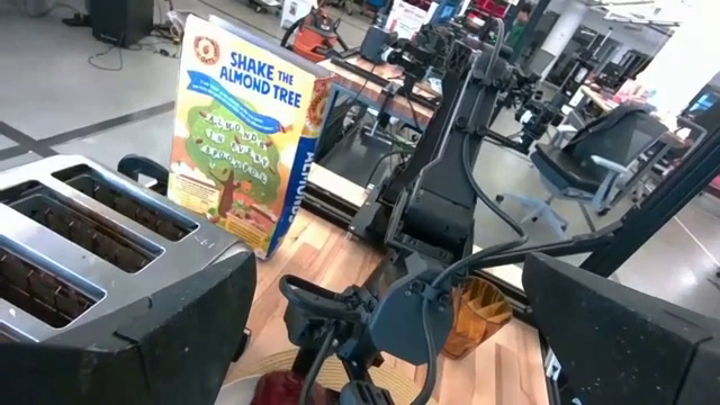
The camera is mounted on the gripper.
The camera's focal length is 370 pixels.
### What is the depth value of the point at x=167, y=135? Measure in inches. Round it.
~88 inches.

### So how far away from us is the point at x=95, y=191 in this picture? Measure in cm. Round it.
~35 centimeters.

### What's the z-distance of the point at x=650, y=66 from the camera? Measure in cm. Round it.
~382 centimeters.

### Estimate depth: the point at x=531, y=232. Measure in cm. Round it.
~287 centimeters.

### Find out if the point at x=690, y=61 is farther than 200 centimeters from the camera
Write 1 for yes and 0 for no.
1

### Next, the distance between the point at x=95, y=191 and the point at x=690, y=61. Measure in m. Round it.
~5.07 meters.

